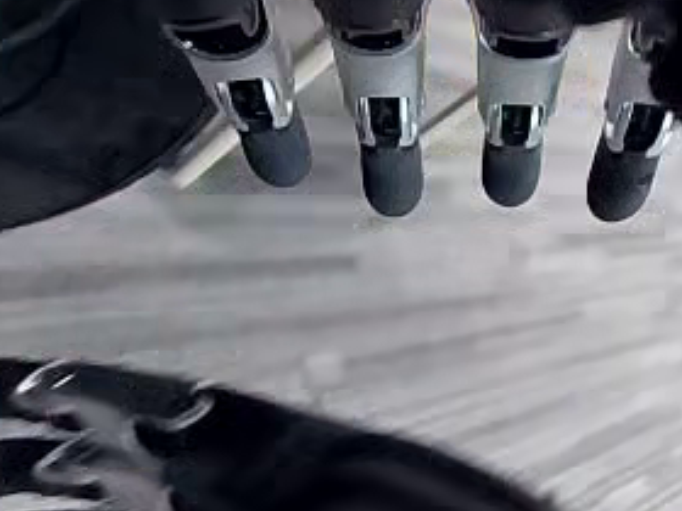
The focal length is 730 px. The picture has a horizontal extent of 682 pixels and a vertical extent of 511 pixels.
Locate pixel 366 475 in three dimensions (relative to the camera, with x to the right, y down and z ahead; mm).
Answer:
(5, 47, 158)

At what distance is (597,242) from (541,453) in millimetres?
408

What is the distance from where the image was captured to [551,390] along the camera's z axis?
97.2 cm

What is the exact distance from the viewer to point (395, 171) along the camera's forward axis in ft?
0.622

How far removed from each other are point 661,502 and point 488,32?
3.577 feet

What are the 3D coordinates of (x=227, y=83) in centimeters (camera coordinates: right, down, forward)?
(-1.9, -3.0, 14.2)

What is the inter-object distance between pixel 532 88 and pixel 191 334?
0.636 m

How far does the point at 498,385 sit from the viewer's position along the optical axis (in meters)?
0.920

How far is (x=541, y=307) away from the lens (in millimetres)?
1018

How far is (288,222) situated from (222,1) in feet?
2.435

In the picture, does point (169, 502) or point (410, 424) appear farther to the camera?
point (410, 424)

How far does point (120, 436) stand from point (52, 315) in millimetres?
518

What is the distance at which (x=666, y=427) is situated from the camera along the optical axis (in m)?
1.100

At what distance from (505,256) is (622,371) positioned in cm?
28.1

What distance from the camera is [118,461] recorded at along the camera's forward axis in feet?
0.682

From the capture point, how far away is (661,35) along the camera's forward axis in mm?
76

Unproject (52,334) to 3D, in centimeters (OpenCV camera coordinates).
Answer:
(-23.0, 6.7, 68.7)

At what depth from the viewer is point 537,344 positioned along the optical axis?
3.241 ft

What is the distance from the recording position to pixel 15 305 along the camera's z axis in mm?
683
